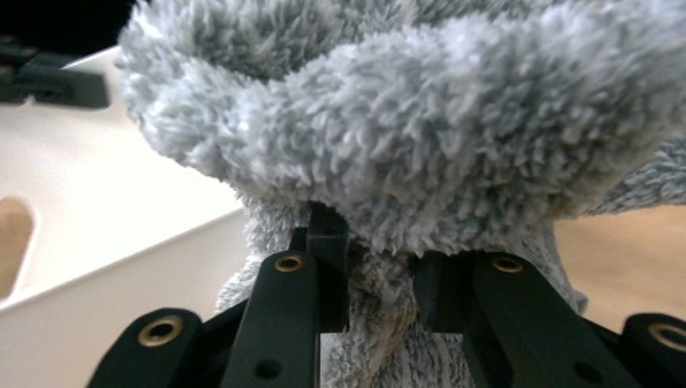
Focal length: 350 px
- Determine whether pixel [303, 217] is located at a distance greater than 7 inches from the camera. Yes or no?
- No.
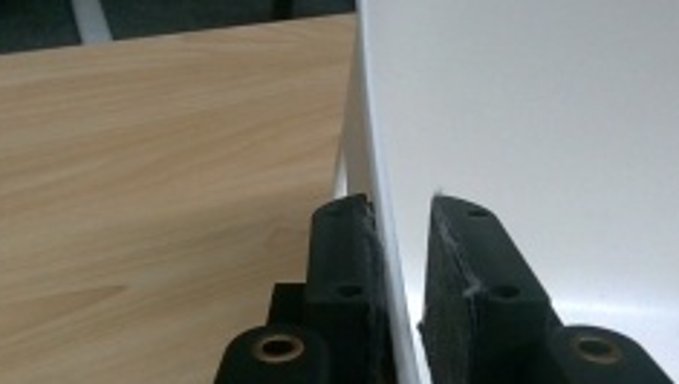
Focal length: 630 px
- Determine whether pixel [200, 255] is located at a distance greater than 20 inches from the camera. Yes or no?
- No.
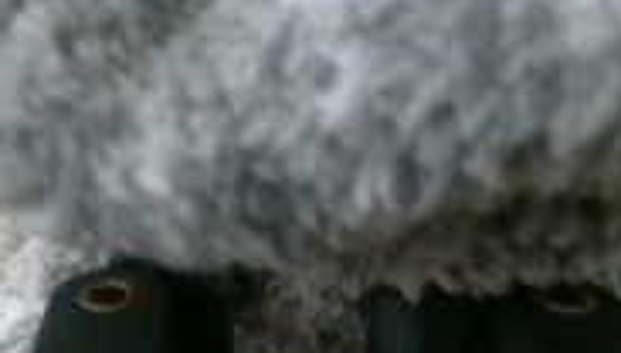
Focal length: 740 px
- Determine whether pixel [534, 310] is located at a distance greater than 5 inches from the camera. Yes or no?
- No.
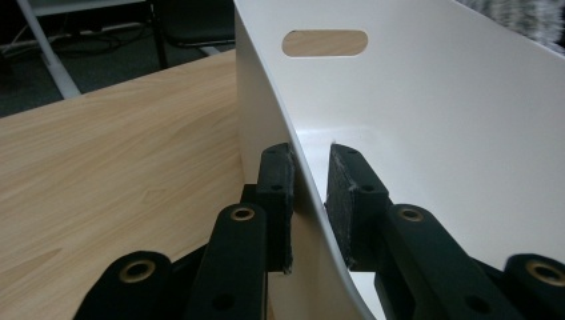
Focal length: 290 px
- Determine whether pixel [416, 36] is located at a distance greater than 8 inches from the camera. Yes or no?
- Yes.
